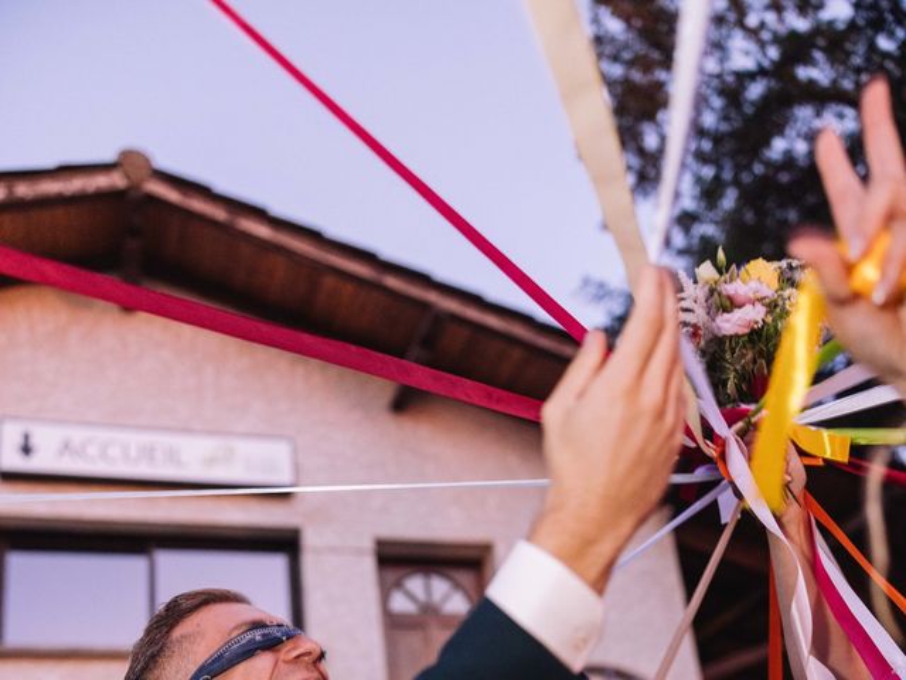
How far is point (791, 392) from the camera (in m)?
1.435
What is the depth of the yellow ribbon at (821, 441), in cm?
256.2
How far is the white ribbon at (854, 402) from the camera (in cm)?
277.4
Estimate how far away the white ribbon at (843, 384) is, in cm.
253.7
